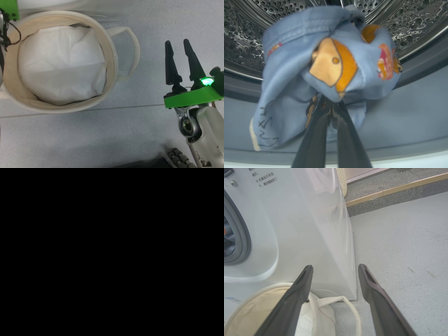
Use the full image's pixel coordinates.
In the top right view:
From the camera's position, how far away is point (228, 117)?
0.119 meters

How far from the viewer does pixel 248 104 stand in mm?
141

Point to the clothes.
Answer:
(326,65)

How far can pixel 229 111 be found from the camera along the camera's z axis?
123 millimetres

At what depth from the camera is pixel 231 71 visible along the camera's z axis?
0.502 ft
